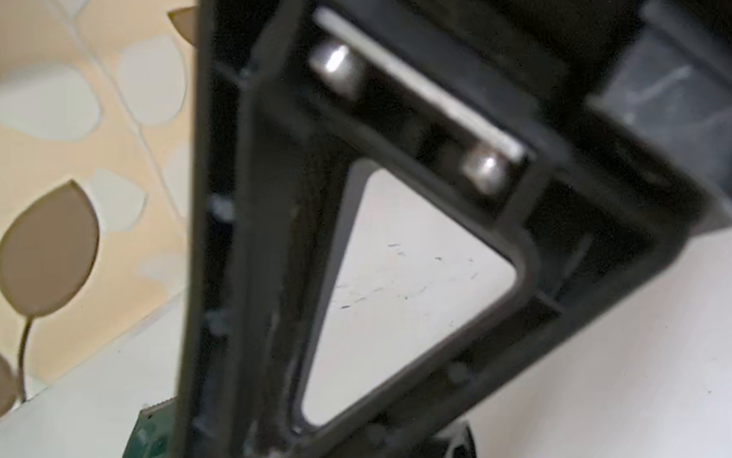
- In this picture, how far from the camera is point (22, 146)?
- Approx. 0.605 meters
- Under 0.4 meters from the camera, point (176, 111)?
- Nope
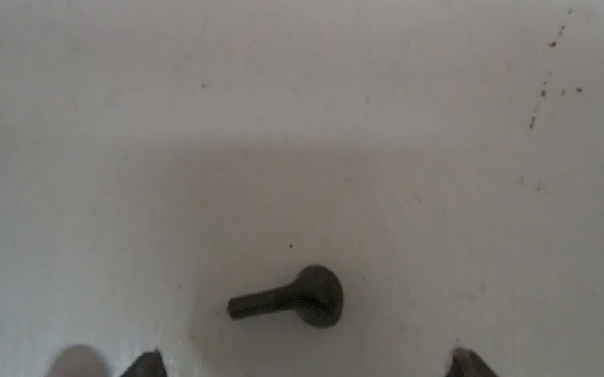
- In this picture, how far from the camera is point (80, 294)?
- Approx. 0.113 meters
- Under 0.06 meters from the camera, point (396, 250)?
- Nope
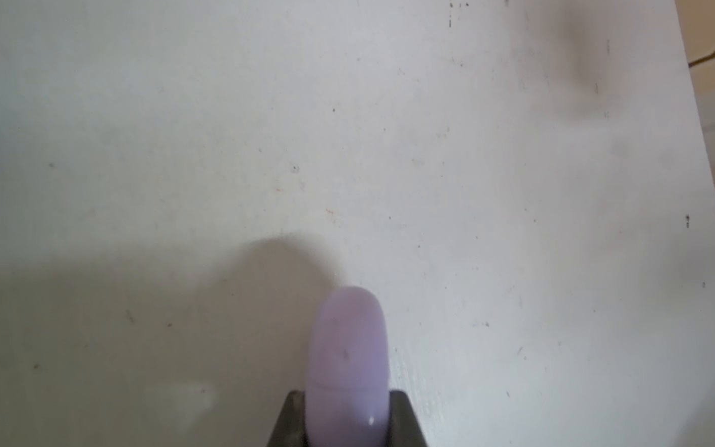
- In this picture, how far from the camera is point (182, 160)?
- Approx. 0.099 meters
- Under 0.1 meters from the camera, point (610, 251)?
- Nope
